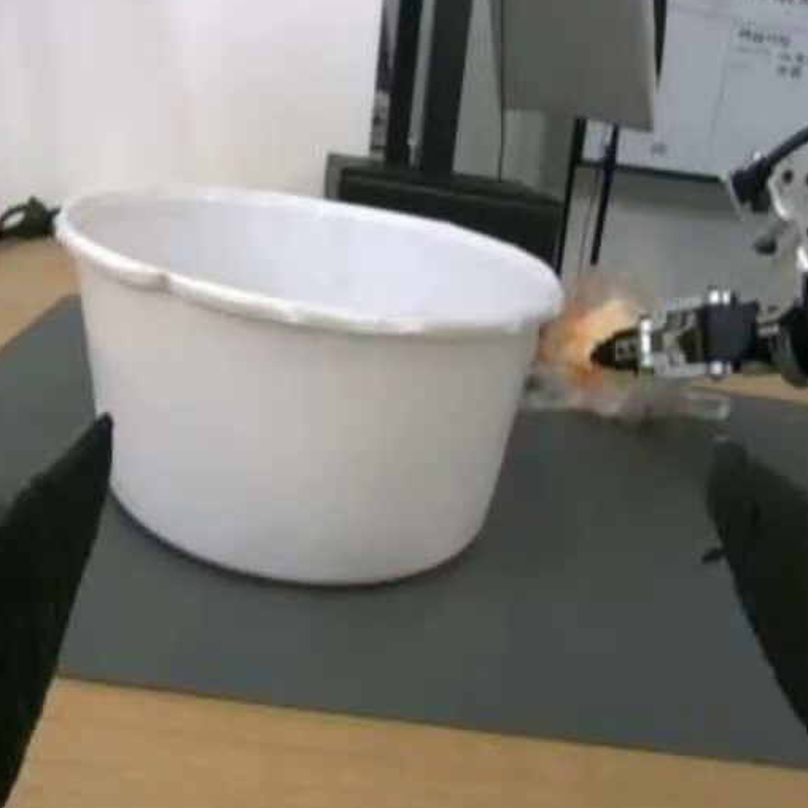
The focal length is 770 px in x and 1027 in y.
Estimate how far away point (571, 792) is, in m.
0.240
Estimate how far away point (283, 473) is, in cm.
28.2
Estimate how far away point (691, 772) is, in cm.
25.3
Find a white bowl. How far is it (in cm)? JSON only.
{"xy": [309, 365], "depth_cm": 26.3}
